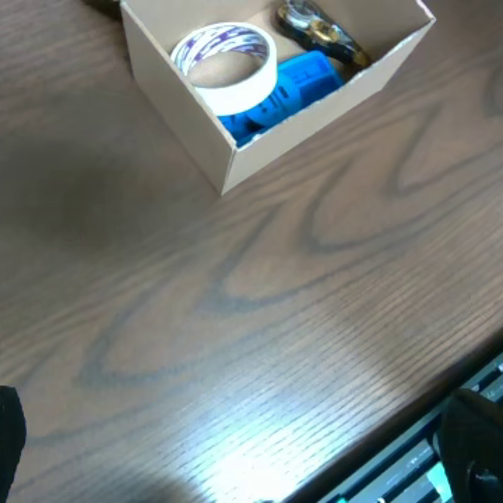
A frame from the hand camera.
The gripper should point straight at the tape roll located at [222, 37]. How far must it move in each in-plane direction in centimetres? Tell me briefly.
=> That's 0.7cm to the left and 6.7cm up.
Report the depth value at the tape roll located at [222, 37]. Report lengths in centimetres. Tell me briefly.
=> It's about 40.6cm away.
